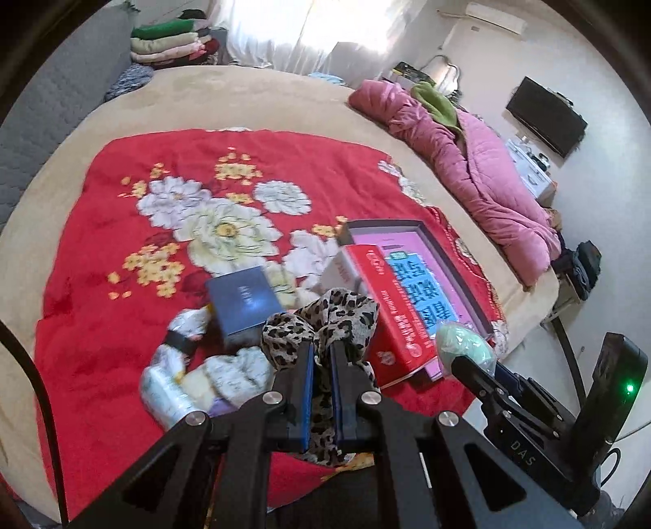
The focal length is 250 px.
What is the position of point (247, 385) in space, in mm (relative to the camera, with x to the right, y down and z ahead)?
(-75, 100, 226)

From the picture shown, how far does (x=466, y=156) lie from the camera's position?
83.5cm

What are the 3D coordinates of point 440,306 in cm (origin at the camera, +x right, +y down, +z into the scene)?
(22.7, 4.2, 44.4)

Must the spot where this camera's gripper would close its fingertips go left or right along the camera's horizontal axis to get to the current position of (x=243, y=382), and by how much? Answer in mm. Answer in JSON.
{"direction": "left", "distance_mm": 79}

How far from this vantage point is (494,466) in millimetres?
42

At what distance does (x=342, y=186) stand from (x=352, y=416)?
559mm

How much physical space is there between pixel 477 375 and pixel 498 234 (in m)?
0.76

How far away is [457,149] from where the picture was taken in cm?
81.9

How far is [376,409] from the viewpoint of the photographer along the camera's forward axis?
69 millimetres

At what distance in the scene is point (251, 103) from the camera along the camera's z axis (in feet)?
2.39

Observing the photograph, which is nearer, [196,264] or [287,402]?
[287,402]

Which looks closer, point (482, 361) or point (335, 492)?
point (482, 361)

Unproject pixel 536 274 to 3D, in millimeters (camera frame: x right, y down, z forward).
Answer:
(706, -35, 604)

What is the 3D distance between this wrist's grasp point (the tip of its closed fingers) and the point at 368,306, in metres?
0.04

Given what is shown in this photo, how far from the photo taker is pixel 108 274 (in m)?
0.26

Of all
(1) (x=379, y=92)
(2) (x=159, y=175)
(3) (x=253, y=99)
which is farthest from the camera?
(1) (x=379, y=92)

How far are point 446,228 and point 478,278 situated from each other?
159 millimetres

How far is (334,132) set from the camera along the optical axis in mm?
759

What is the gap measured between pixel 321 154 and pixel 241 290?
49.4 centimetres

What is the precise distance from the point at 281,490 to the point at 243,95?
1.19m

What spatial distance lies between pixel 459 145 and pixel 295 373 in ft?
3.94

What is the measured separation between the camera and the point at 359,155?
0.67 metres

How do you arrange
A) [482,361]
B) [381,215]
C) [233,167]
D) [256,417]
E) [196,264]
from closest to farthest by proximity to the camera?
1. [256,417]
2. [482,361]
3. [196,264]
4. [233,167]
5. [381,215]

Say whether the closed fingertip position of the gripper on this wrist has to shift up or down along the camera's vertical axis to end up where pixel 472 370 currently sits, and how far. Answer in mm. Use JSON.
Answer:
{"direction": "down", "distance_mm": 29}

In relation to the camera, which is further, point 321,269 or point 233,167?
point 233,167

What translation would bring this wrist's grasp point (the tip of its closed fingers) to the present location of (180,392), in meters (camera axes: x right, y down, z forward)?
(-0.139, 0.071, 0.068)

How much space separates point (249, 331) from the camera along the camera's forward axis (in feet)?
0.83
